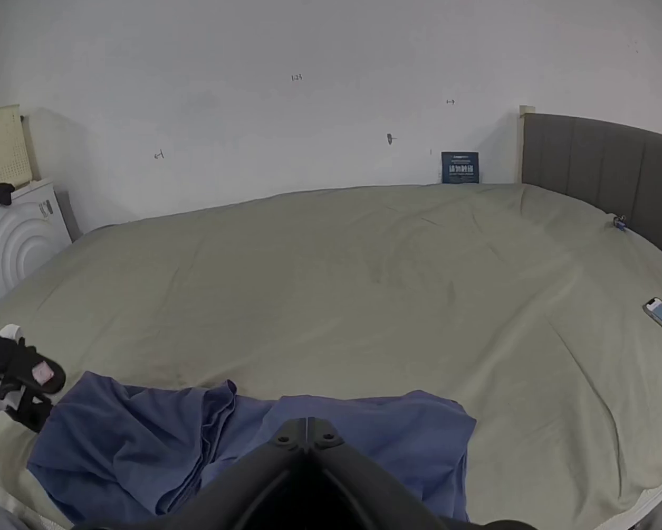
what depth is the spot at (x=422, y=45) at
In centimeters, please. roughly 96.9 centimeters
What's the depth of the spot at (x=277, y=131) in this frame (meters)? roughly 1.117 meters
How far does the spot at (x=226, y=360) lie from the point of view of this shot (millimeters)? roughly 338 millimeters
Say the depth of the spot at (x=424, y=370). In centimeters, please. roughly 30.2 centimeters
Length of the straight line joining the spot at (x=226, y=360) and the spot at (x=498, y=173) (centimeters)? roughly 134.2 centimeters
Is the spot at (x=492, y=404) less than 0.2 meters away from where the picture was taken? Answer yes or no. no
